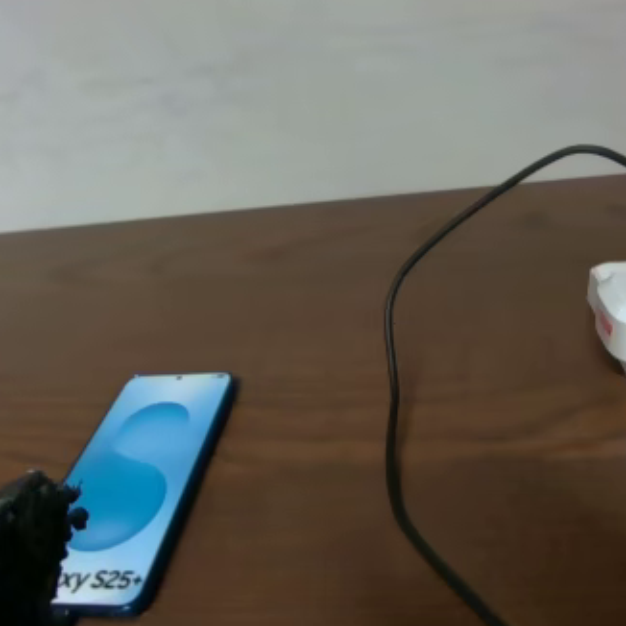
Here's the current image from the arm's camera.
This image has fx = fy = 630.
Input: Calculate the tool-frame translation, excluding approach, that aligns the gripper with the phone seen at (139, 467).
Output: 11.3 cm left, then 15.4 cm down.
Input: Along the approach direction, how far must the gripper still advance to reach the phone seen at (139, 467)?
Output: 18.6 cm.
